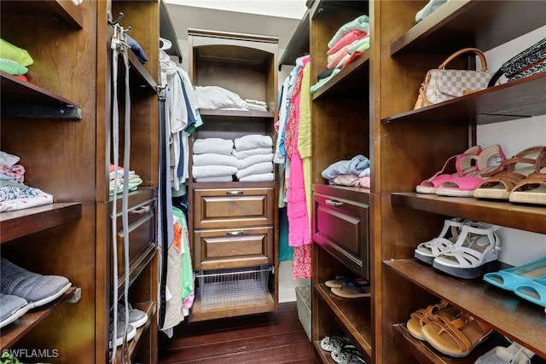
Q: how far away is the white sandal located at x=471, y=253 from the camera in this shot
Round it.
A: 35 inches
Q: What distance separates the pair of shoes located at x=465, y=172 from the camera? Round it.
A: 37 inches
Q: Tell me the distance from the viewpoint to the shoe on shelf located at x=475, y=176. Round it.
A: 34 inches
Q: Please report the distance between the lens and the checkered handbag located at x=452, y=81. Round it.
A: 36 inches
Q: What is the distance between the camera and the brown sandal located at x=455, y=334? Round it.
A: 33 inches
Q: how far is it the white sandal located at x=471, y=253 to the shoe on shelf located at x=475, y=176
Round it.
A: 8 inches
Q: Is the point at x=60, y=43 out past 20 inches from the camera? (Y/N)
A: Y
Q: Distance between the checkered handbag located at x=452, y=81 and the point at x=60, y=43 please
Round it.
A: 42 inches
